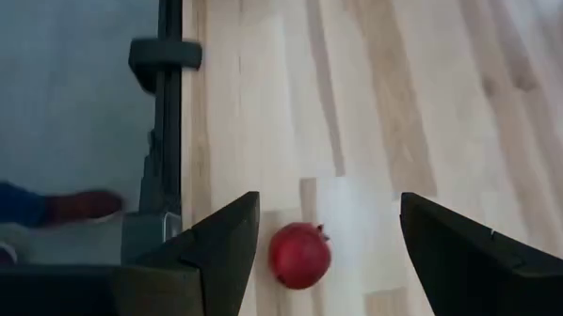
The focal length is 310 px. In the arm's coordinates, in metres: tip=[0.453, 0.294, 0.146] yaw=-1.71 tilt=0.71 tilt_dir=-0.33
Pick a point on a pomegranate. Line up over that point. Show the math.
Pomegranate: at (301, 255)
Spot straight below the gripper: (287, 231)
Error right in the picture: about 0.008 m
Error up in the picture: about -0.017 m
Picture right, in the arm's axes = (cos(yaw), sin(yaw)) = (cos(-1.71), sin(-1.71)) = (-0.139, -0.990)
Picture up, in the arm's axes = (-sin(yaw), cos(yaw)) = (0.990, -0.139)
Move = error right * picture right + error up * picture up = 0.008 * (-0.139, -0.990) + (-0.017) * (0.990, -0.139) = (-0.018, -0.006) m
Target = tip + move = (0.453, 0.294) + (-0.018, -0.006) = (0.435, 0.288) m
Length of the move = sqrt((-0.018)^2 + (-0.006)^2) = 0.019 m
Lined up already (within 0.02 m)? 0.019 < 0.02, so yes
